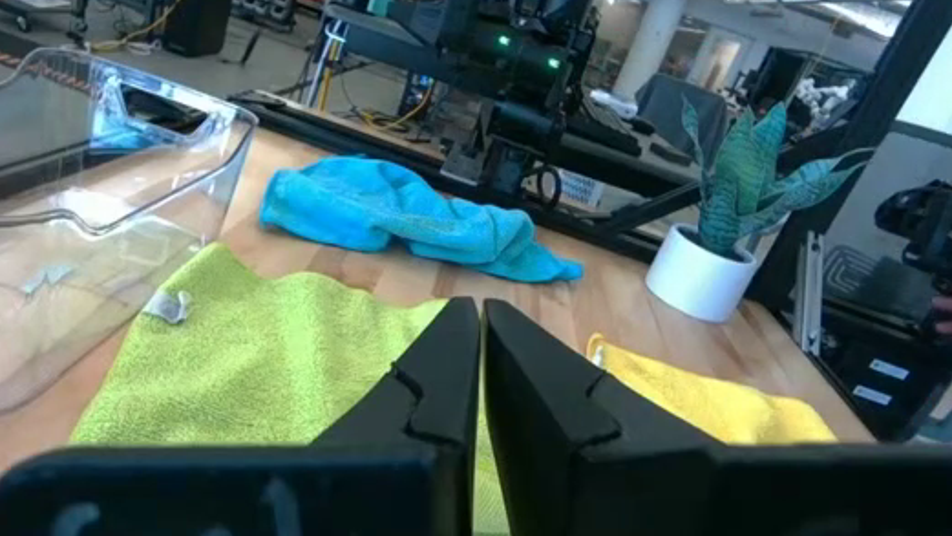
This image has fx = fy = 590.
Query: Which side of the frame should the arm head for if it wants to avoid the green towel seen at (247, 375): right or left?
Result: right
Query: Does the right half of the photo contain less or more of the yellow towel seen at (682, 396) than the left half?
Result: more
